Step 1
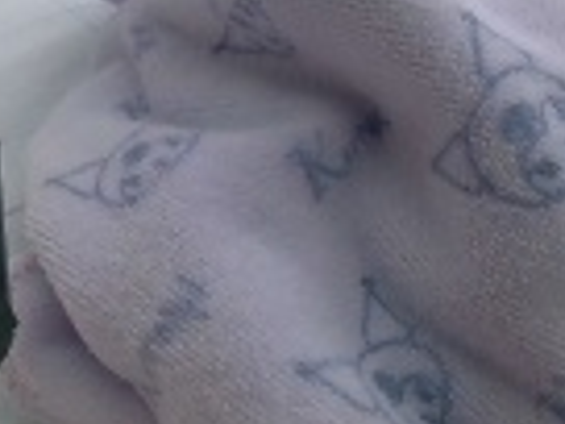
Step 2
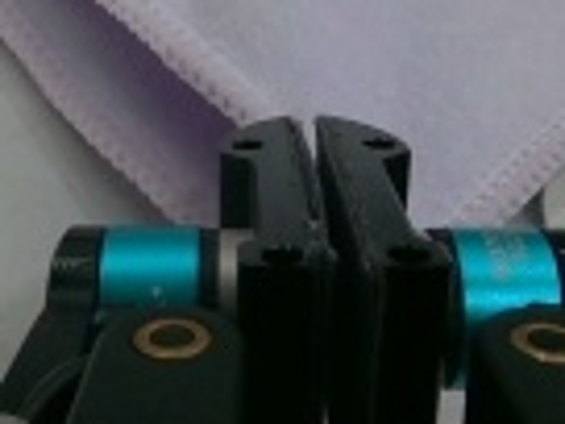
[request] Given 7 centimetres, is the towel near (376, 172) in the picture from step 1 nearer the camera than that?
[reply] no
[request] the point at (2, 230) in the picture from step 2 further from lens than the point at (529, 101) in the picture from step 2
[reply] no
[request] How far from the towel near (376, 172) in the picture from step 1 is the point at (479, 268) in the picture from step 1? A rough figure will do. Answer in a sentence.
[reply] The estimated distance from the towel near (376, 172) in the picture from step 1 to the point at (479, 268) in the picture from step 1 is 2 centimetres.
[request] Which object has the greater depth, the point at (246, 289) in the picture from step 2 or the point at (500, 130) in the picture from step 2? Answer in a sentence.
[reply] Comparing the point at (500, 130) in the picture from step 2 and the point at (246, 289) in the picture from step 2, the more distant object is the point at (500, 130) in the picture from step 2.
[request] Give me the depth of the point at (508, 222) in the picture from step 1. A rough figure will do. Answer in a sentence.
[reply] Measured from the camera, the point at (508, 222) in the picture from step 1 is 13 centimetres away.
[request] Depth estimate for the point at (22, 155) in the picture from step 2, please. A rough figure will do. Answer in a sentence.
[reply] Seen from the camera, the point at (22, 155) in the picture from step 2 lies at a depth of 13 centimetres.
